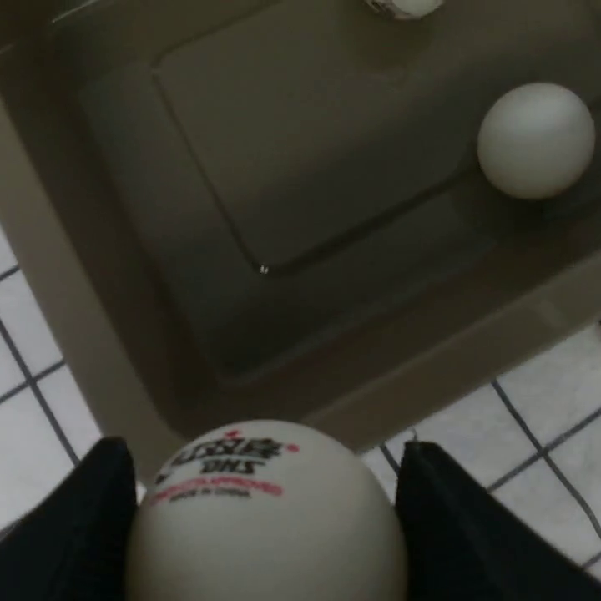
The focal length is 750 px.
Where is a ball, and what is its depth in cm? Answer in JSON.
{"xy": [267, 522], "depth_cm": 9.6}
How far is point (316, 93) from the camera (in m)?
0.296
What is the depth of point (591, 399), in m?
0.277
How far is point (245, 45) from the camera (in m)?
0.300
